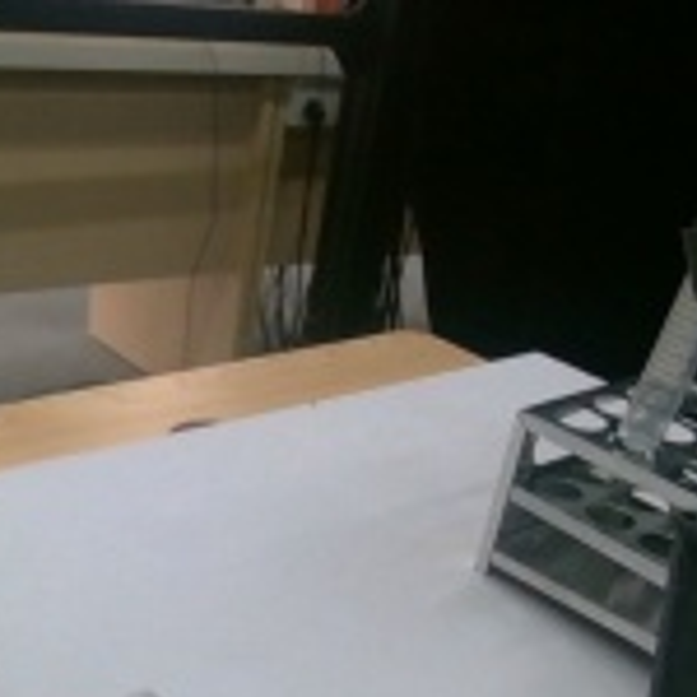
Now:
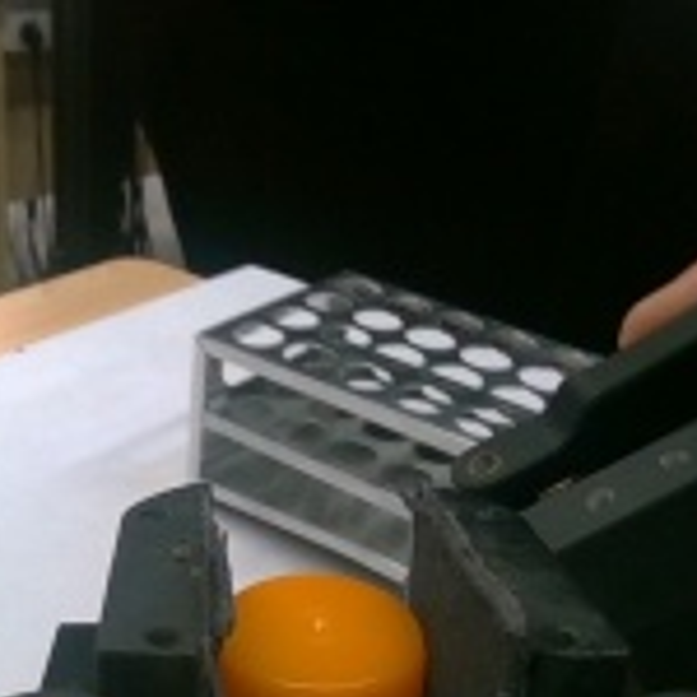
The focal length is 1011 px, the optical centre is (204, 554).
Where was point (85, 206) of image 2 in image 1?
[345, 278]
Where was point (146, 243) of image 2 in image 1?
[397, 319]
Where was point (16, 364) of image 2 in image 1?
[309, 417]
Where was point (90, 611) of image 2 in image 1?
[381, 658]
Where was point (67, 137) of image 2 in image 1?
[337, 210]
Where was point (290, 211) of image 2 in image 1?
[552, 304]
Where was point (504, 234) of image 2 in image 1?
out of view
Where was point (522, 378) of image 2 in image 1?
out of view
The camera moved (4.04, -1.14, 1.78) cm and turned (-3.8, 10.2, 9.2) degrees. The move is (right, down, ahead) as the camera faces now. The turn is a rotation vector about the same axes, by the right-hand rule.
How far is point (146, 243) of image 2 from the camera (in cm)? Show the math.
Match in image 1: (397, 319)
Lens distortion: small
Without the rotation = (397, 319) rotated by (3.8, -10.2, -9.2) degrees = (172, 238)
Shift in x = 172 - 146 = 26 px
Pixels from centre = 172 - 204 = -32 px
Depth = (focal length * move right - pixels from centre * move ahead) / shift = (1011 * 4.04 - (-32) * 1.78) / 26 = (4084.44 - (-56.96)) / 26 = 4141.4 / 26 = 159.3 cm
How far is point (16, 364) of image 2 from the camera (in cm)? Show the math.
Match in image 1: (309, 417)
Lens distortion: small
Without the rotation = (309, 417) rotated by (3.8, -10.2, -9.2) degrees = (100, 347)
Shift in x = 100 - 16 = 84 px
Pixels from centre = 100 - 204 = -104 px
Depth = (focal length * move right - pixels from centre * move ahead) / shift = (1011 * 4.04 - (-104) * 1.78) / 84 = (4084.44 - (-185.12)) / 84 = 4269.56 / 84 = 50.8 cm
